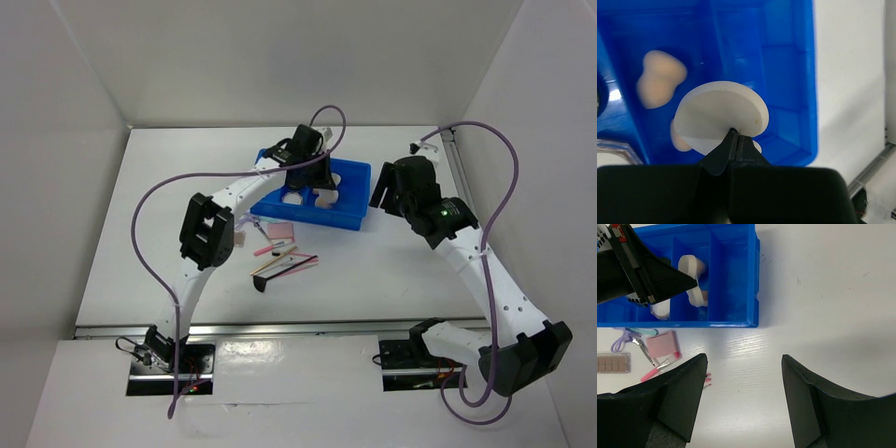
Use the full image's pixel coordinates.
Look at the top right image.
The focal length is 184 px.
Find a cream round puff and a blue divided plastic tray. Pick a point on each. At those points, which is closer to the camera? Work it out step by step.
Cream round puff: at (661, 79), depth ~ 16.1 cm
Blue divided plastic tray: at (783, 56), depth ~ 21.1 cm
Depths: 16.1 < 21.1
Closer to the camera: cream round puff
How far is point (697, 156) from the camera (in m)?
0.226
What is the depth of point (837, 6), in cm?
29.9
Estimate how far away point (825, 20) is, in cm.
29.2
